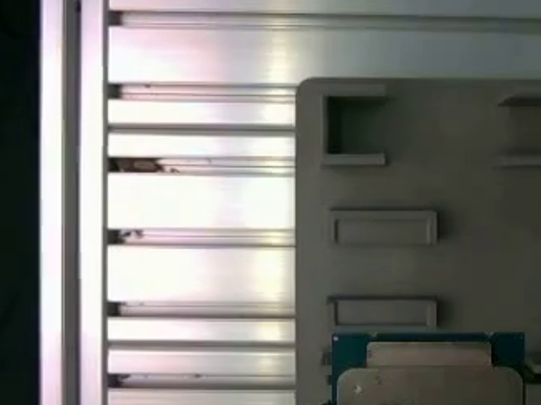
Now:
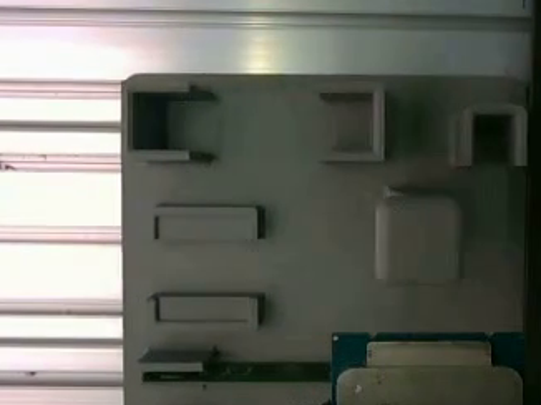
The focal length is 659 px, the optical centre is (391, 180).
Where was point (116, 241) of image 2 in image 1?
[289, 245]
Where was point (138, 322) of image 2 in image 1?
[312, 326]
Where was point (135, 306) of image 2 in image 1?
[309, 309]
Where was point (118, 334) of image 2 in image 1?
[290, 337]
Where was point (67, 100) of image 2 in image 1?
[237, 103]
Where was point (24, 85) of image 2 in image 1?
[194, 89]
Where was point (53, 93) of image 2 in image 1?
[224, 97]
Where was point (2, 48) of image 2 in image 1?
[173, 52]
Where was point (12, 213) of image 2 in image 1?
[182, 216]
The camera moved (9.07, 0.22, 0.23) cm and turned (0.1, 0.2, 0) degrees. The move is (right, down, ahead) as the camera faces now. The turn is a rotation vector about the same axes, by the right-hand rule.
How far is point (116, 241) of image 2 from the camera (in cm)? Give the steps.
In image 1: (289, 245)
Lens distortion: small
Corrected for the turn = (289, 245) rotated by (-0.1, -0.2, 0) degrees = (287, 246)
Shift in x = 287 − 116 = 171 px
Pixels from centre = 287 − 391 = -104 px
Depth = (focal length × move right − pixels from centre × move ahead) ÷ shift = (659 × 9.07 − (-104) × 0.23) ÷ 171 = (5977.13 − (-23.92)) ÷ 171 = 6001.05 ÷ 171 = 35.1 cm
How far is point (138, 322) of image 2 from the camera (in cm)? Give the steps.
In image 1: (312, 326)
Lens distortion: small
Corrected for the turn = (312, 326) rotated by (-0.1, -0.2, 0) degrees = (310, 327)
Shift in x = 310 − 138 = 172 px
Pixels from centre = 310 − 391 = -81 px
Depth = (focal length × move right − pixels from centre × move ahead) ÷ shift = (659 × 9.07 − (-81) × 0.23) ÷ 172 = (5977.13 − (-18.63)) ÷ 172 = 5995.76 ÷ 172 = 34.9 cm
